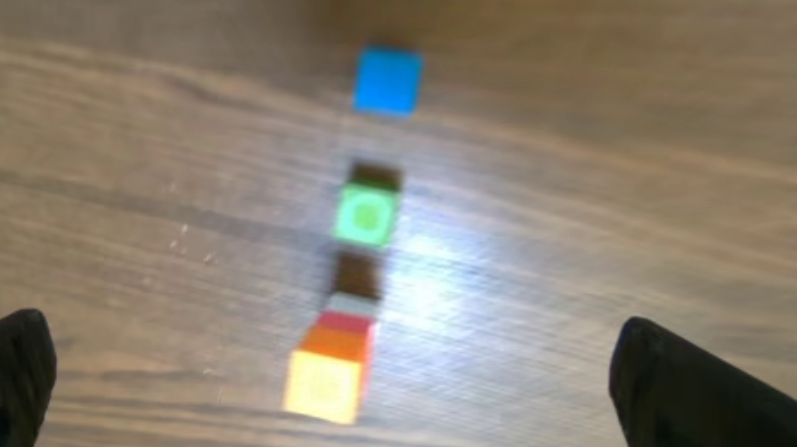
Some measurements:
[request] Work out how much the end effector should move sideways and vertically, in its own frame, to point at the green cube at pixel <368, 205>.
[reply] right 15 millimetres, down 67 millimetres
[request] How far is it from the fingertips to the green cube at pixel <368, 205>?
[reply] 165 millimetres
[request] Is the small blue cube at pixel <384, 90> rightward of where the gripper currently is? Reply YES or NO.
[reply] YES
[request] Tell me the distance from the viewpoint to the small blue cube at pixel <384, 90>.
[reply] 259 millimetres
